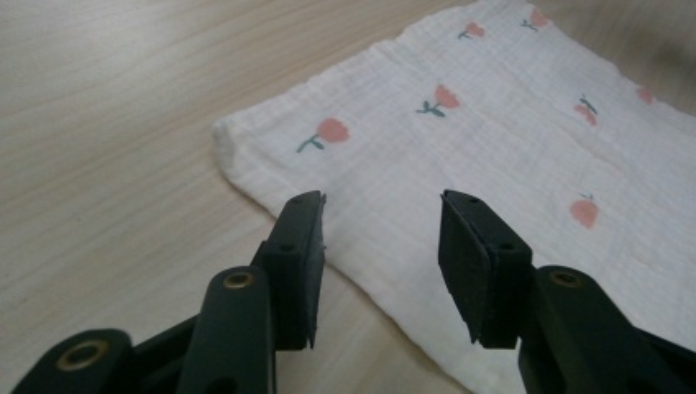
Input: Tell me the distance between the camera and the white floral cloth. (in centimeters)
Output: Approx. 22.4 cm
